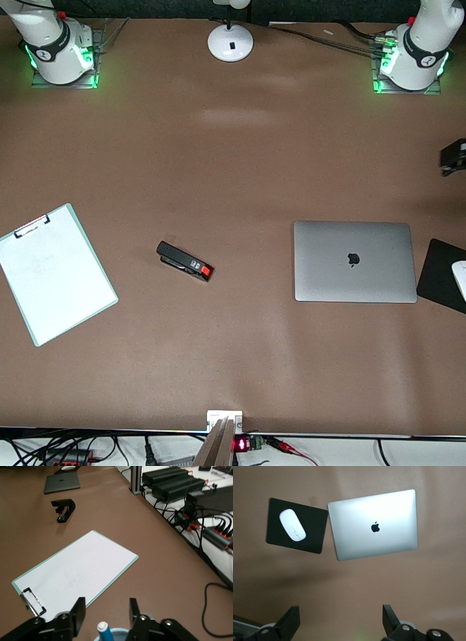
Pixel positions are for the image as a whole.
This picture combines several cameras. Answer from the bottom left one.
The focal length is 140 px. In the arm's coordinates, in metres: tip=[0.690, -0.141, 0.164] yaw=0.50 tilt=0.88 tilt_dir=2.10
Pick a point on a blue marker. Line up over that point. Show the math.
Blue marker: at (106, 632)
Where the gripper would land: (116, 640)
Gap right in the picture ≈ -0.001 m
Gap up in the picture ≈ -0.028 m, ignoring height (the point only appears above the landing spot because of the viewpoint)
Picture right, in the arm's axes = (cos(yaw), sin(yaw)) = (cos(0.50), sin(0.50)) = (0.878, 0.479)
Picture up, in the arm's axes = (-sin(yaw), cos(yaw)) = (-0.479, 0.878)
Move = gap right × picture right + gap up × picture up = -0.001 × (0.878, 0.479) + (-0.028) × (-0.479, 0.878) = (0.013, -0.025) m
Target = tip + move = (0.690, -0.141) + (0.013, -0.025) = (0.703, -0.166) m
Distance to move = √(0.013² + (-0.025)²) = 0.028 m
Already lined up (within 0.02 m)? 0.028 ≥ 0.02, so no
